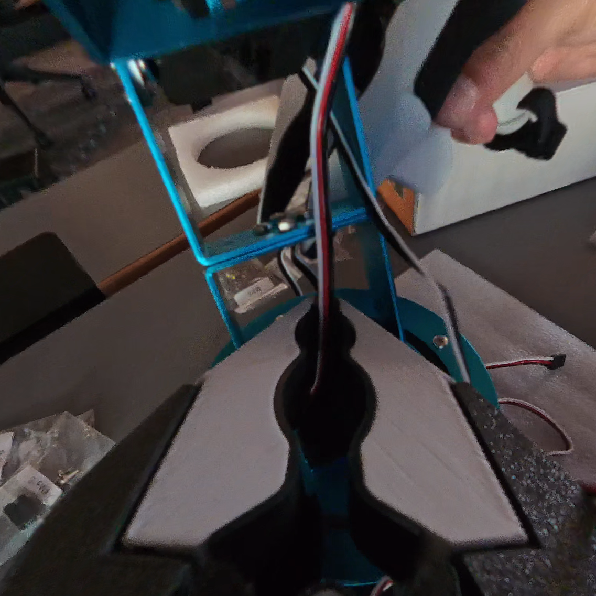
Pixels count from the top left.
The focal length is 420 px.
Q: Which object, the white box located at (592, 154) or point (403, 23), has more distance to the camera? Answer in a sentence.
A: Of the white box located at (592, 154) and point (403, 23), the more remote from the camera is the white box located at (592, 154).
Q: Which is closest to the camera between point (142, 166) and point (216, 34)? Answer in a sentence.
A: Weighing point (142, 166) against point (216, 34) for camera distance, the nearer is point (216, 34).
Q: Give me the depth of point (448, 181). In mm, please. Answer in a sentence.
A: Point (448, 181) has a depth from the camera of 300 millimeters.
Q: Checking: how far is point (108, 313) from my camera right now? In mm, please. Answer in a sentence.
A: The camera is separated from point (108, 313) by 327 millimeters.
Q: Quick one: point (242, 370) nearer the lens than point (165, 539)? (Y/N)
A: N
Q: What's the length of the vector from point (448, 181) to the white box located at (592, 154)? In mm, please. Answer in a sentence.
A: The Euclidean distance from point (448, 181) to the white box located at (592, 154) measures 128 millimeters.
